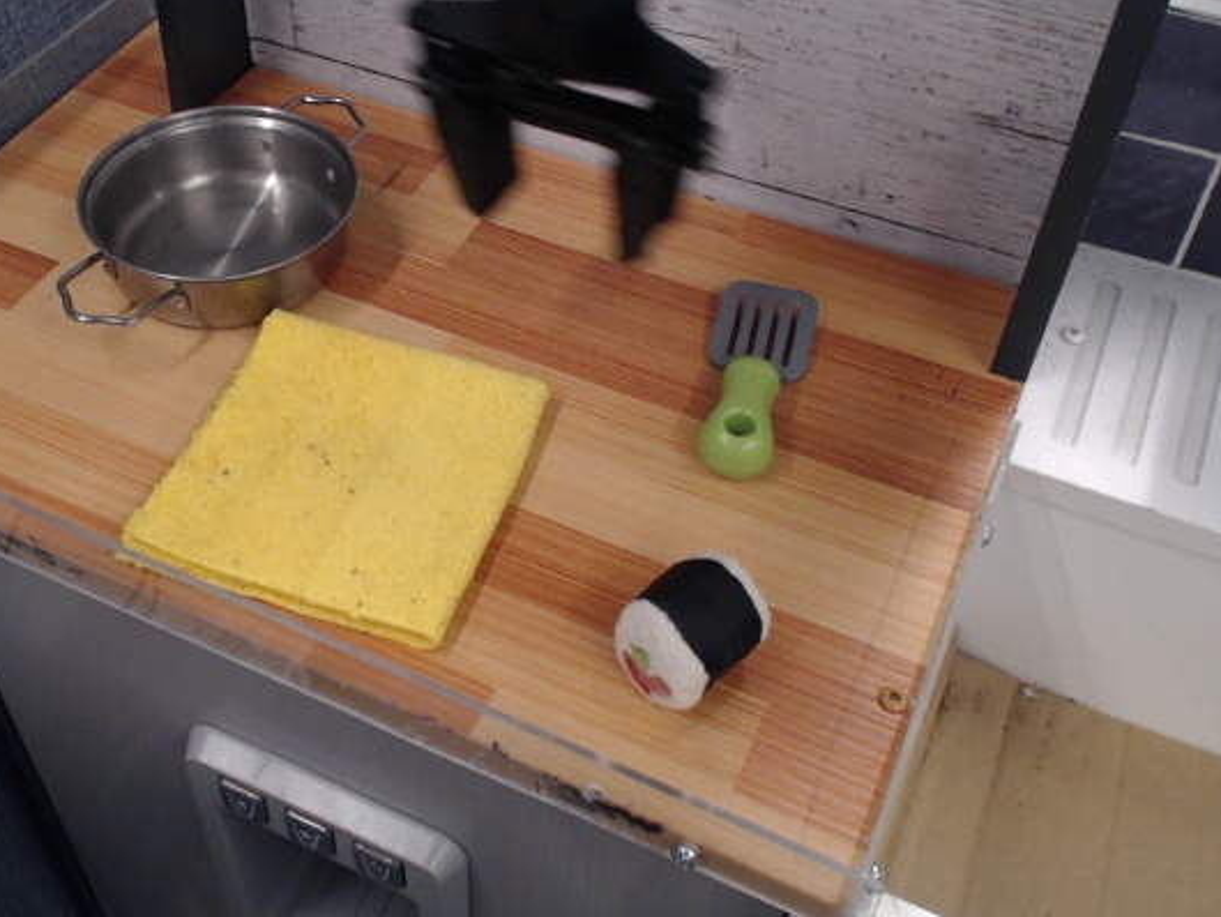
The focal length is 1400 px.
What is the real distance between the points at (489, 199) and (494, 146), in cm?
1.9
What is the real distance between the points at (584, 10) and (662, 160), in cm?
4.9
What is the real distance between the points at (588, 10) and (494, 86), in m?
0.05
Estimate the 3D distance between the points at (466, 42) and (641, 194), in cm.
7.0
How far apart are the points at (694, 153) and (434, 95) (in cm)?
8.6
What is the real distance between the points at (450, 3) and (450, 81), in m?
0.03
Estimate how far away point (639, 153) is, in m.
0.41
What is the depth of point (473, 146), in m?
0.45
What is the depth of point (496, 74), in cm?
44.0
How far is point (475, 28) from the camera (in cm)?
42.6
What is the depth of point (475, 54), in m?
0.44
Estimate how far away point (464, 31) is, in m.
0.43
